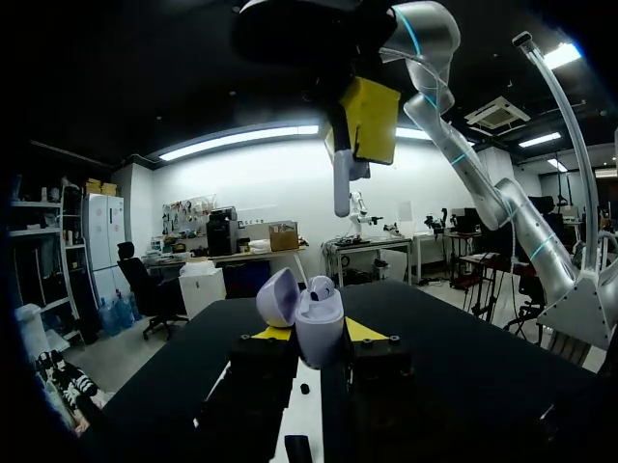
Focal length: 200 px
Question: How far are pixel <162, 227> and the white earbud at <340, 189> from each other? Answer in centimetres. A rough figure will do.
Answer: 401

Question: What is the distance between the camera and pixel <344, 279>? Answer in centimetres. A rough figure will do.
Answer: 284

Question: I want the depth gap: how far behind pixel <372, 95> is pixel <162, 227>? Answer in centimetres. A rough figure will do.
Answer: 277

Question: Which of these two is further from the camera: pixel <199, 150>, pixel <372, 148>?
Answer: pixel <199, 150>

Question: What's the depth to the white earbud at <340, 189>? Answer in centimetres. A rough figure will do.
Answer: 9

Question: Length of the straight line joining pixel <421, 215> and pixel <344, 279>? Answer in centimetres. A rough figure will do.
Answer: 179

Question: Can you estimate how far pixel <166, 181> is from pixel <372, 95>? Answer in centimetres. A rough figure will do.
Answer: 416

